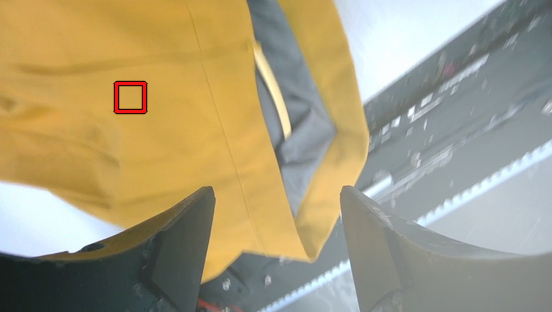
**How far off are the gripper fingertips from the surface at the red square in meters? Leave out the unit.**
0.133

